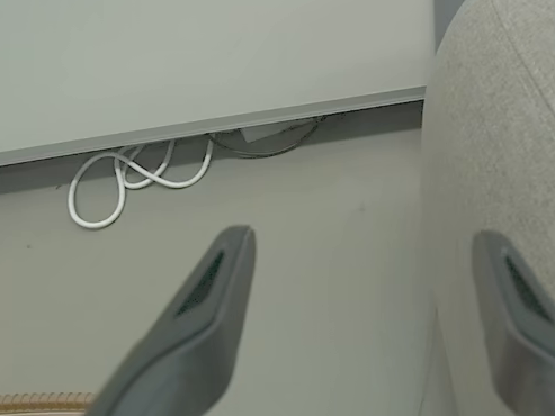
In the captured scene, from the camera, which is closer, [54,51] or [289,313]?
[289,313]

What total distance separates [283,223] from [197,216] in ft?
0.383

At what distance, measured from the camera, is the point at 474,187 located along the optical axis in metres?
0.255

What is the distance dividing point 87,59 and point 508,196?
590 mm

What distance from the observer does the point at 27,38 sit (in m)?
0.672

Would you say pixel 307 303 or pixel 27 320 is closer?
pixel 307 303

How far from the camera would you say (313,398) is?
51.0 cm

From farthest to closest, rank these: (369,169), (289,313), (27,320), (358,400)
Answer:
(369,169) > (27,320) > (289,313) > (358,400)

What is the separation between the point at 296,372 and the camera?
53.4 cm

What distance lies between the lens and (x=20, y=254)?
0.745 metres

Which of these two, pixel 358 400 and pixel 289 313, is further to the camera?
pixel 289 313

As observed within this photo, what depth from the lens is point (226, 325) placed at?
87 mm

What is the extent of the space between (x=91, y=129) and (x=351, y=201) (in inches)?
13.79

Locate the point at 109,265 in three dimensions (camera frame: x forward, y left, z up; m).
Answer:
(0.700, 0.199, -0.070)

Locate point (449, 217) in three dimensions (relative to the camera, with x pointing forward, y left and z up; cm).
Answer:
(29.9, -9.6, -0.5)

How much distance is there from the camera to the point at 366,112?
827mm

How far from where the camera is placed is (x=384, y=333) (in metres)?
0.542

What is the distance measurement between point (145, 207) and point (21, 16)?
262 mm

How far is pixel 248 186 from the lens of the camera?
75.6cm

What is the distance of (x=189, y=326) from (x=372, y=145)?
708 millimetres

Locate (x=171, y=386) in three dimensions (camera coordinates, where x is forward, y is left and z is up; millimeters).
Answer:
(75, 14, -24)

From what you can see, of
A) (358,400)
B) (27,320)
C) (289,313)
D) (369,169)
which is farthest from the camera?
(369,169)

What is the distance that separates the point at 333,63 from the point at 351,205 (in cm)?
17.9
